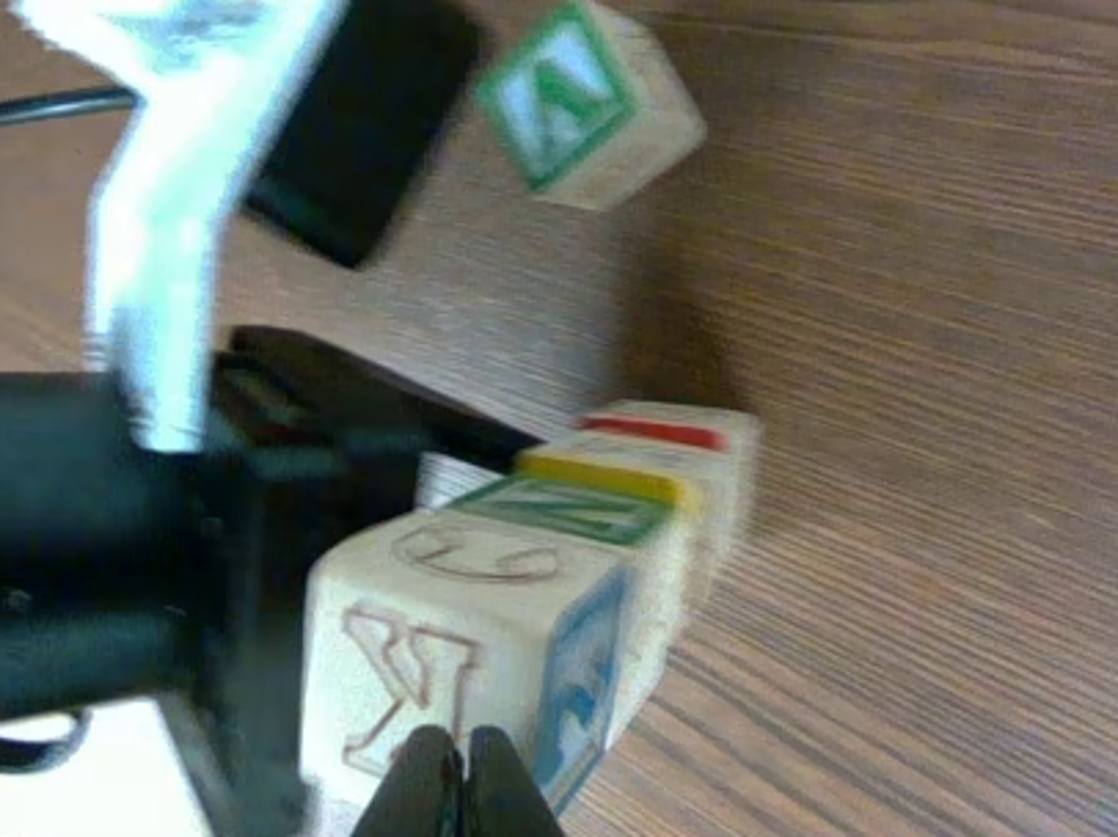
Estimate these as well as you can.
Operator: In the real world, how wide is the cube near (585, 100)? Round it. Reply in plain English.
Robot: The width across the cube near (585, 100) works out to 4 centimeters.
